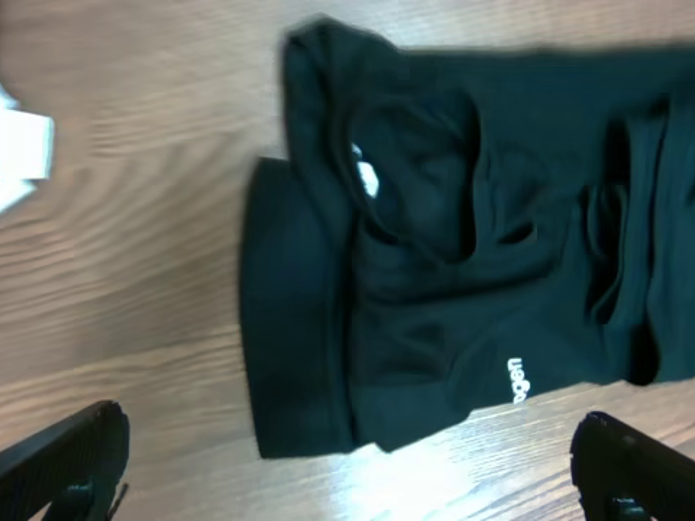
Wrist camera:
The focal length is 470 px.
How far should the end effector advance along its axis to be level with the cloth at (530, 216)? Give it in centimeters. About 20.8 cm.
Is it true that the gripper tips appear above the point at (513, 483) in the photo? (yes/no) Yes.
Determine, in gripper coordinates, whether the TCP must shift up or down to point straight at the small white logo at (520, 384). You'd move down.
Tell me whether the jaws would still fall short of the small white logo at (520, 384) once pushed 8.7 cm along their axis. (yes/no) yes
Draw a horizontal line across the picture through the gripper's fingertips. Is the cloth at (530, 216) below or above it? The cloth at (530, 216) appears above the gripper's fingertips in the picture.
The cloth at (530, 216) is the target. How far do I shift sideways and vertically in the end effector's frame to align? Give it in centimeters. It's 11.2 cm right and 3.2 cm down in the gripper's frame.
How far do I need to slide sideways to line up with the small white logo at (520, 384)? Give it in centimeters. Just about 11.7 cm right.
